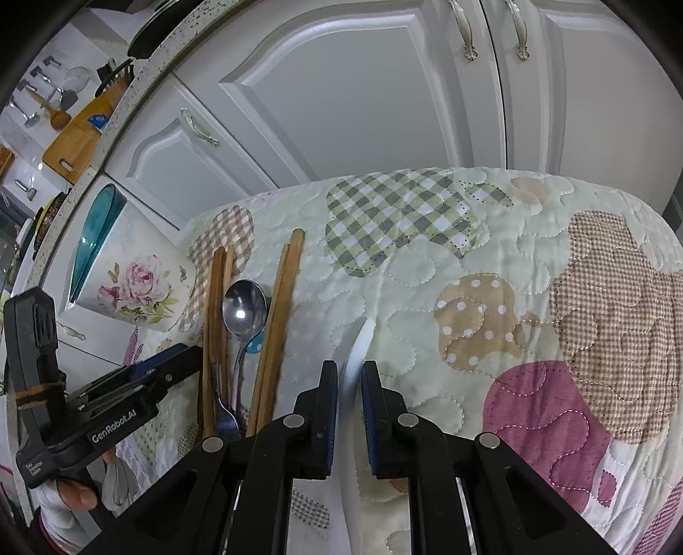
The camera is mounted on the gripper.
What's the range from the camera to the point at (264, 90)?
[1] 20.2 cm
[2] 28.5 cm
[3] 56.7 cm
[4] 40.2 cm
[2]
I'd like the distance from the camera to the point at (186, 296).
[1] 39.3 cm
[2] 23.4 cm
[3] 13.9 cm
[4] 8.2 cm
[2]
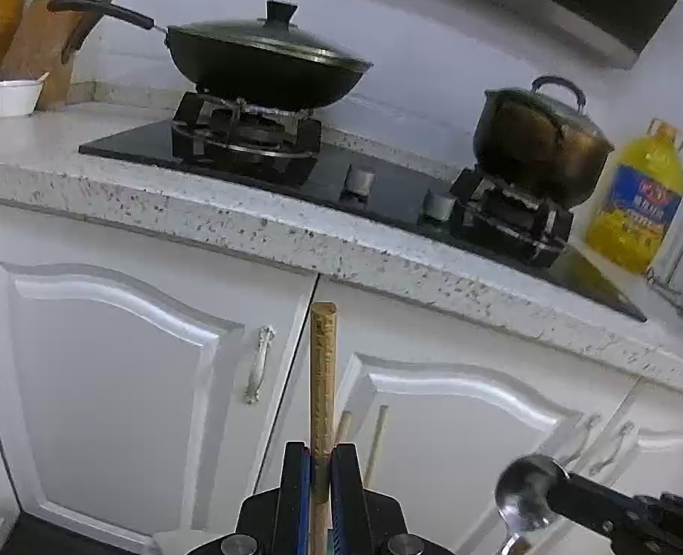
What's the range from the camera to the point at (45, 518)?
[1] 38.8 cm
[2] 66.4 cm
[2]
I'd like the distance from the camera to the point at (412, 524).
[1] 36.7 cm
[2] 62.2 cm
[2]
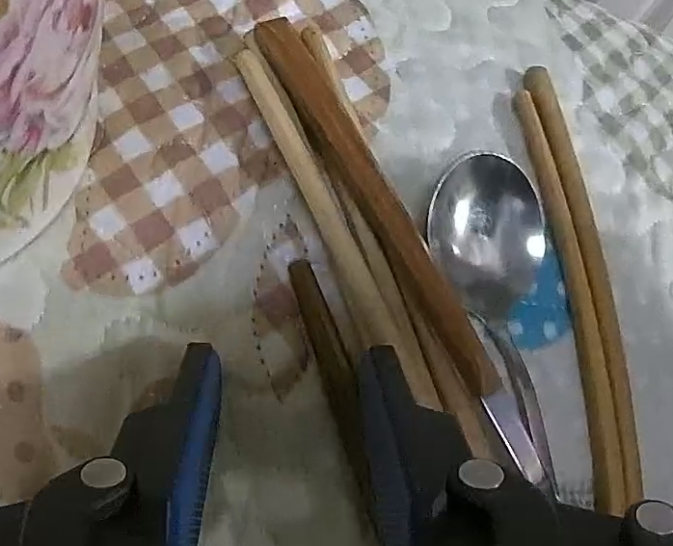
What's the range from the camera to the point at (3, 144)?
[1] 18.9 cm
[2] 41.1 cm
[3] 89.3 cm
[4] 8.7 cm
[4]
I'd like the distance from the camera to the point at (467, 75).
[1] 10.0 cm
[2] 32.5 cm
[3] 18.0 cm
[3]
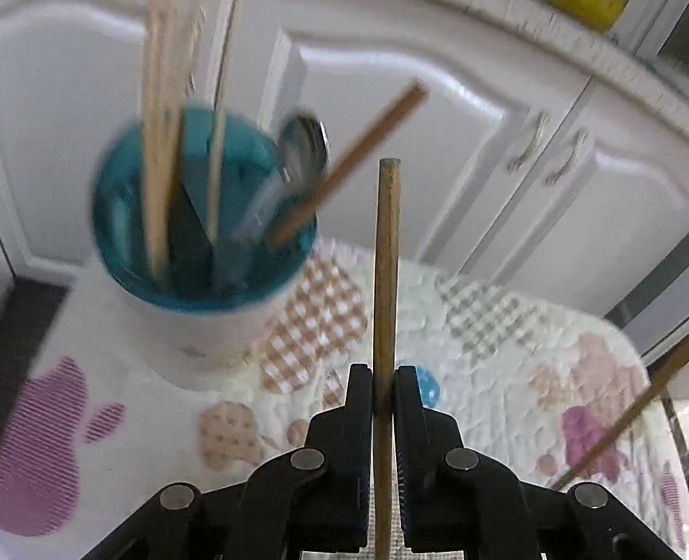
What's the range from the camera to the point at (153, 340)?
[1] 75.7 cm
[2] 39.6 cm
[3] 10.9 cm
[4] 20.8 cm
[4]
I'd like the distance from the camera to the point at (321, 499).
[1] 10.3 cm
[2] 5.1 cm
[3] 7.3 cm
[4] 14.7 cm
[3]
